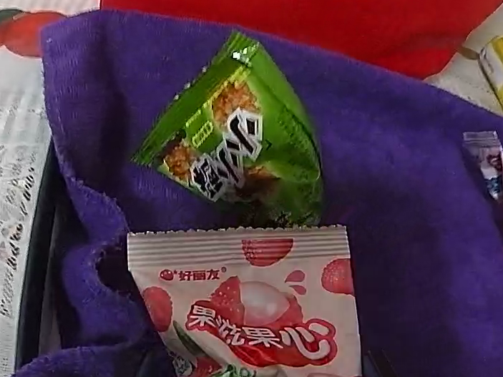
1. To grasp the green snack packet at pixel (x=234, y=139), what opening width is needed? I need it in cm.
6 cm
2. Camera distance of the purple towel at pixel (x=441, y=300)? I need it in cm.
20 cm
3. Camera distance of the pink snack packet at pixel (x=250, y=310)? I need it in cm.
11 cm
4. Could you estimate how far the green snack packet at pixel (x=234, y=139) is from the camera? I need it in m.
0.15 m
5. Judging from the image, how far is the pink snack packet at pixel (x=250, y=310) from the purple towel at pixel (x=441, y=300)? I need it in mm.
125 mm
